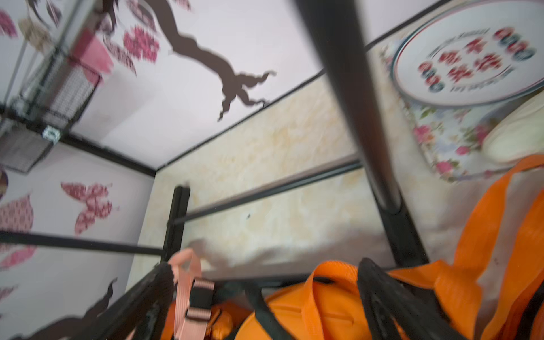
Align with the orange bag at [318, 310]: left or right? right
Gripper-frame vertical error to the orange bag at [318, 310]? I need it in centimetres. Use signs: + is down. 15.7
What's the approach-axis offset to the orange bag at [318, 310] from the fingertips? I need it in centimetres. 6.6
